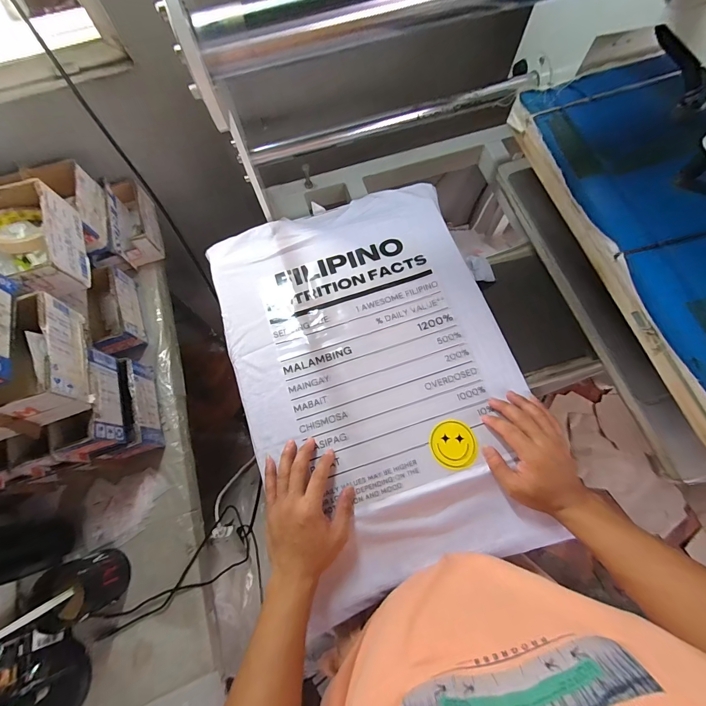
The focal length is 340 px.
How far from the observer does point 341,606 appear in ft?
1.422

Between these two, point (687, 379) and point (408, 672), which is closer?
point (408, 672)

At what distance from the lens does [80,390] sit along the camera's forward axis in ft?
1.533

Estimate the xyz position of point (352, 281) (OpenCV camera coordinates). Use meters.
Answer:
(0.000, -0.119, 0.567)

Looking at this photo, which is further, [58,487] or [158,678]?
[58,487]

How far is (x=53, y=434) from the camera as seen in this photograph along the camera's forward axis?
487 mm

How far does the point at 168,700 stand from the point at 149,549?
212 mm

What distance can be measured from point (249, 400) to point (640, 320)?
53.5cm

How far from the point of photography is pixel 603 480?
1.354 meters

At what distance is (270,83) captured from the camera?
29.00 inches

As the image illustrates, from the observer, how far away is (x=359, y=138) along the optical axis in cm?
67.5

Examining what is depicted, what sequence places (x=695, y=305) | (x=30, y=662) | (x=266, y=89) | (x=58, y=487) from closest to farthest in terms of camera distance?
(x=695, y=305)
(x=30, y=662)
(x=58, y=487)
(x=266, y=89)

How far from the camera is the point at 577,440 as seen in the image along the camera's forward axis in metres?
1.383

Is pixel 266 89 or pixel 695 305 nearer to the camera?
pixel 695 305

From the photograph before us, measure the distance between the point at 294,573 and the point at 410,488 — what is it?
0.176 m

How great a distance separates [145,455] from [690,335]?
822 mm

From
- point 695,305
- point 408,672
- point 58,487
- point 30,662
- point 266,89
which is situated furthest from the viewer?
point 266,89

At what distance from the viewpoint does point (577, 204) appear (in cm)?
47.3

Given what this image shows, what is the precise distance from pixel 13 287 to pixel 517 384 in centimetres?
71.5

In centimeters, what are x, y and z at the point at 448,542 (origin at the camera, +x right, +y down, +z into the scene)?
(12.4, 24.7, 44.4)

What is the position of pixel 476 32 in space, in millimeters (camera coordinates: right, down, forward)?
(238, -619, 657)

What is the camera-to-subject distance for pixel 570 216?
1.619ft

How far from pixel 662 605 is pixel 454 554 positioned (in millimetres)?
199
